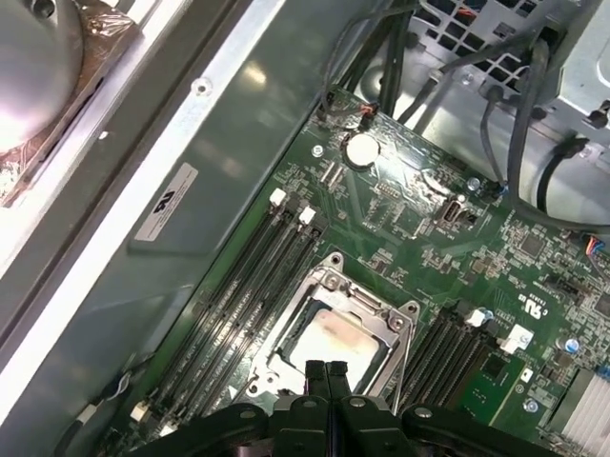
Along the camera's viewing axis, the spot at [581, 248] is 23.6 cm out.
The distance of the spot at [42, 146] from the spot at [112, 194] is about 22.2 cm.
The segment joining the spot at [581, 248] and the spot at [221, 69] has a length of 24.9 cm.
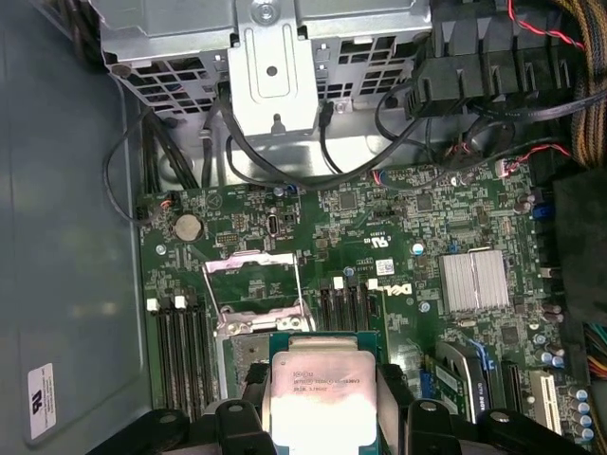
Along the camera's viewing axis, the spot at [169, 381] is 27.9 cm out.
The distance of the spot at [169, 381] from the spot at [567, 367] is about 29.4 cm.
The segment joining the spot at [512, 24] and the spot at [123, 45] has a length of 22.6 cm.
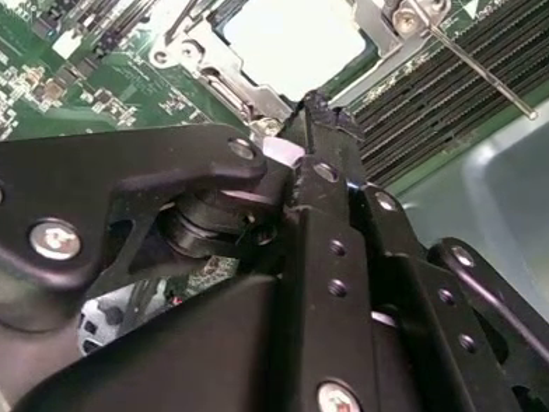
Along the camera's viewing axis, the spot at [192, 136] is 10.6 cm out.
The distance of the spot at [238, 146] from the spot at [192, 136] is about 1.1 cm.
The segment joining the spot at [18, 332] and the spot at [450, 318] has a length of 6.2 cm.
